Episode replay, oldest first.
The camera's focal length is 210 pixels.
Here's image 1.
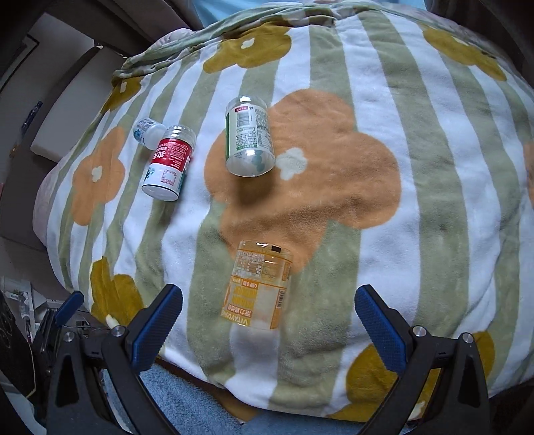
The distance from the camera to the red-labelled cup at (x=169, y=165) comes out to 28.1 centimeters.
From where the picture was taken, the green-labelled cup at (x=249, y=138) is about 22.7 centimeters away.
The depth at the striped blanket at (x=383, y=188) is 20.8 centimeters.
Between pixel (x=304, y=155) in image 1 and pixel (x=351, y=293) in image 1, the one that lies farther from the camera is pixel (x=304, y=155) in image 1.
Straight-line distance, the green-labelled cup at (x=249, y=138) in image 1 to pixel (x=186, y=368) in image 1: 35.7 centimeters.
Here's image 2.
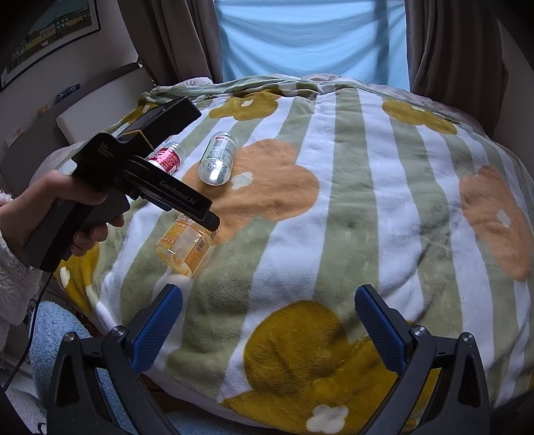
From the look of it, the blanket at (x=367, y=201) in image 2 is 28.8 centimeters from the camera.
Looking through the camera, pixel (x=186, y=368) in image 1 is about 26.1 centimeters away.
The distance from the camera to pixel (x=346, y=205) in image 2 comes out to 28.7 centimeters.
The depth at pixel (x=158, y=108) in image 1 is 41.8 centimeters.
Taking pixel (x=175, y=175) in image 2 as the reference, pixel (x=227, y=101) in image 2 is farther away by 23.5 centimeters.
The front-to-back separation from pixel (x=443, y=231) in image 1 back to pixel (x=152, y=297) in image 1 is 12.3 centimeters.
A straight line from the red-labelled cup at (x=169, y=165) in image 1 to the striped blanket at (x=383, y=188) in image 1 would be 30.0 centimeters long.
